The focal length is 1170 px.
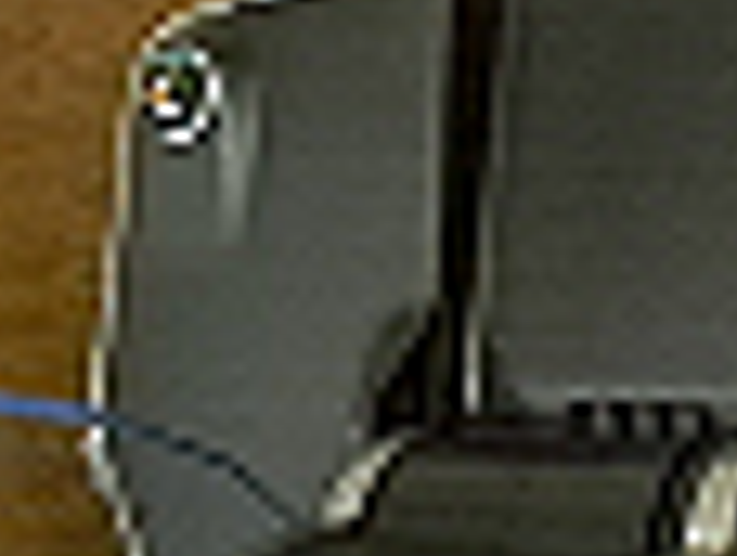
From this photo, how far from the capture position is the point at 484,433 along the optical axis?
47.1 centimetres

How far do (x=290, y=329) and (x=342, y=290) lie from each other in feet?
0.12

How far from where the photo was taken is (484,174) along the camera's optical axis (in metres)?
0.58

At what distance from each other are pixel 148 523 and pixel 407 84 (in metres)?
0.27

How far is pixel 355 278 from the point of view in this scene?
1.943 feet

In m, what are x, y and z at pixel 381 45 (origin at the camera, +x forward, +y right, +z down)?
(0.602, 0.007, -0.120)

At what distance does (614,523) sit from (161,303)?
35.4cm

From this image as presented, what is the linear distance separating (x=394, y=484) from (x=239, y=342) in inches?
8.00

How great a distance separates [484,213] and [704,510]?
236 mm

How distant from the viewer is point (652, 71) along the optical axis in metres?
0.55

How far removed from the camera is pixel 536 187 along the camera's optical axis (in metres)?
0.57

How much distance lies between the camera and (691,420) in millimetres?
495

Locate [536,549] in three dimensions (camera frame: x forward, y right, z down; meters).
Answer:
(0.403, 0.058, 0.092)

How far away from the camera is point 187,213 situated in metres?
0.68

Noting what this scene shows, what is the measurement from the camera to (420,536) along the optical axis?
42.6cm

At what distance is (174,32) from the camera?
2.240ft

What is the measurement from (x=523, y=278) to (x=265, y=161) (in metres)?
0.16

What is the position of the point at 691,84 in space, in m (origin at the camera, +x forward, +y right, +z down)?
(0.530, 0.151, -0.091)
